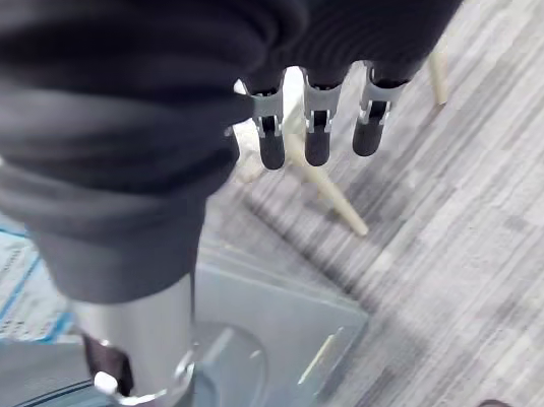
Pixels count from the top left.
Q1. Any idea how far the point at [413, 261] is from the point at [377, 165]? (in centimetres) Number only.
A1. 23.3

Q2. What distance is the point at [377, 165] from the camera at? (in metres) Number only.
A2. 0.734

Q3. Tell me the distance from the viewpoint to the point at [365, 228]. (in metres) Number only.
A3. 0.668

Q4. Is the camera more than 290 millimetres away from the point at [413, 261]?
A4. yes

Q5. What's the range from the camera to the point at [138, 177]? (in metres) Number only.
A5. 0.053

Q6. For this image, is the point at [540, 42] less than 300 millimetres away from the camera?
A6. no

